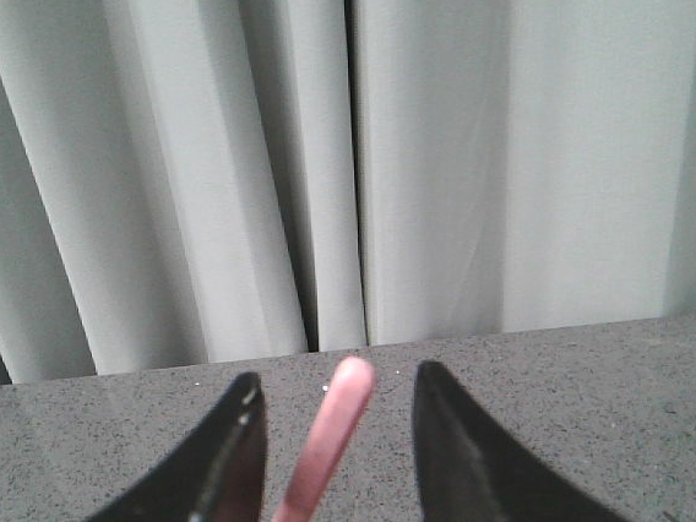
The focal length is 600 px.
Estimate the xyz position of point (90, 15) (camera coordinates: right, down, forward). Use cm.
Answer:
(-18.7, -17.9, 43.4)

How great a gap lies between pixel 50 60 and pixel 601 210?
1.388 ft

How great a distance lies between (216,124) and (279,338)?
0.19m

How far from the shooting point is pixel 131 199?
0.49 m

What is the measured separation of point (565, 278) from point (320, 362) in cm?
21.6

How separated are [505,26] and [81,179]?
0.34 meters

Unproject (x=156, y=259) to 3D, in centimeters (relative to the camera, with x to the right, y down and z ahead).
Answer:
(-16.8, -0.2, 52.5)

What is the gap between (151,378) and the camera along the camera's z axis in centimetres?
51.2

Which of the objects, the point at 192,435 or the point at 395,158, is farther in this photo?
the point at 395,158

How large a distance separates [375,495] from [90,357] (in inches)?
13.06

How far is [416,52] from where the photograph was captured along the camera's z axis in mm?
417

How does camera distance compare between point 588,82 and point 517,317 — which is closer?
point 588,82

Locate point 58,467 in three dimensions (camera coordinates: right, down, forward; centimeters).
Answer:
(-20.2, 14.4, 42.4)

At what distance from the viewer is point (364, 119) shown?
17.13 inches

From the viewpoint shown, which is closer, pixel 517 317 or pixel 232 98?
pixel 232 98

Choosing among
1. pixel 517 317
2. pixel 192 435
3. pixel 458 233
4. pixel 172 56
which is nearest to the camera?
pixel 192 435

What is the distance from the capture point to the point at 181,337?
56.2cm

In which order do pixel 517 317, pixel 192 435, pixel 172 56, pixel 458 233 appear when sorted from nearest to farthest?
1. pixel 192 435
2. pixel 172 56
3. pixel 458 233
4. pixel 517 317

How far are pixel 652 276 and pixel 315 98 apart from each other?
0.966ft

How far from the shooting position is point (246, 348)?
525 millimetres

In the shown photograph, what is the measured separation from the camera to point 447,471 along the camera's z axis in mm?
83

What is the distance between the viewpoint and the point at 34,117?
431mm

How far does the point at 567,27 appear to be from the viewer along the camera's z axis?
42.6cm
